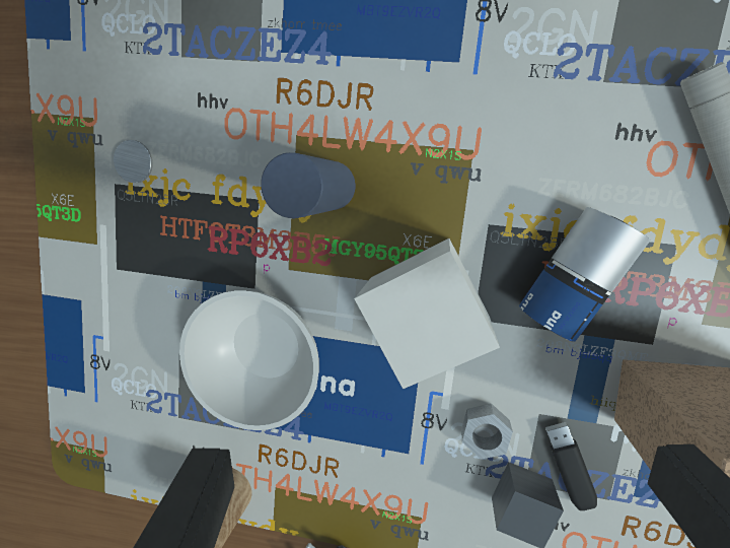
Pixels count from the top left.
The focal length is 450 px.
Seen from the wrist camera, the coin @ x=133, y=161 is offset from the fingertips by 16.0 cm left.
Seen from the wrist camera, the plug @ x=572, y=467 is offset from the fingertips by 10.1 cm right.
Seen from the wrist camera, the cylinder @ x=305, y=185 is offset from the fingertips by 4.3 cm left.
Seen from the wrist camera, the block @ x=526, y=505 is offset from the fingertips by 7.2 cm right.
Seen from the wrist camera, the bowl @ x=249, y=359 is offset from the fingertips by 9.1 cm left.
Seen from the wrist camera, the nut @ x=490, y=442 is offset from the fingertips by 5.7 cm right.
